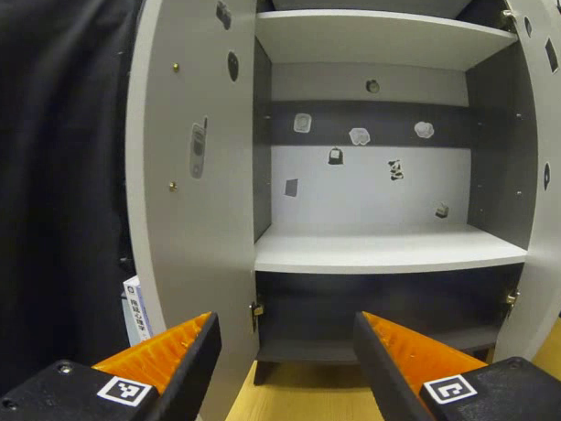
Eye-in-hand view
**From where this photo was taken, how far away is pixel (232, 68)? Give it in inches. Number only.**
11.5

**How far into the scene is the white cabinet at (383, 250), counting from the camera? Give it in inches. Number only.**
18.9

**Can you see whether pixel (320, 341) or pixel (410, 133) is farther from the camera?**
pixel (410, 133)

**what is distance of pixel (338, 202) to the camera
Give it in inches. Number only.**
26.1

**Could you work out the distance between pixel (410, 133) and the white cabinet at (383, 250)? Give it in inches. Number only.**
13.0

